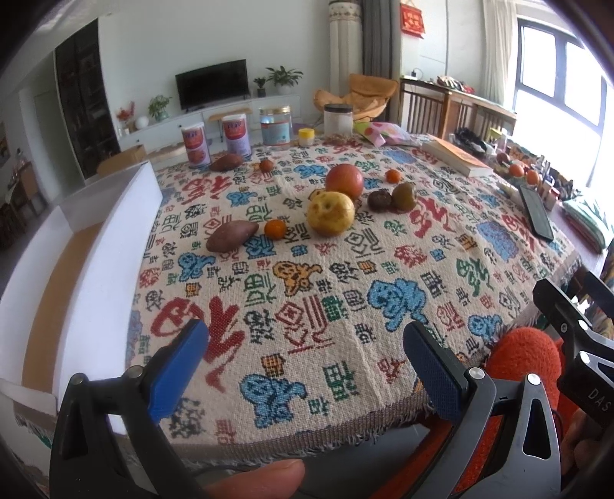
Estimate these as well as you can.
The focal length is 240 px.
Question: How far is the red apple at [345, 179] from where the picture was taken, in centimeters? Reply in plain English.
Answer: Measured from the camera, the red apple at [345, 179] is 35.9 centimeters away.

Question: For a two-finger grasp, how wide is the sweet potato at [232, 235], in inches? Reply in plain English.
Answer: For the sweet potato at [232, 235], the width is 1.6 inches.

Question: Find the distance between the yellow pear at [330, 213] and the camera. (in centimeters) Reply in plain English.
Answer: Measured from the camera, the yellow pear at [330, 213] is 30.4 centimeters away.

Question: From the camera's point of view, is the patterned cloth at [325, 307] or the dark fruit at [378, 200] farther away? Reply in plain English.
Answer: Checking the dark fruit at [378, 200] against the patterned cloth at [325, 307], the farther from the camera turns out to be the dark fruit.

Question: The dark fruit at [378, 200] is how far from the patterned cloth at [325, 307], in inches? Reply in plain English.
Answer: Going straight from the patterned cloth at [325, 307] to the dark fruit at [378, 200] covers 8.4 inches.

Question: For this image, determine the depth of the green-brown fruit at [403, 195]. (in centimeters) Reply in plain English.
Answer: From the viewpoint of this photo, the green-brown fruit at [403, 195] is 36.1 centimeters away.

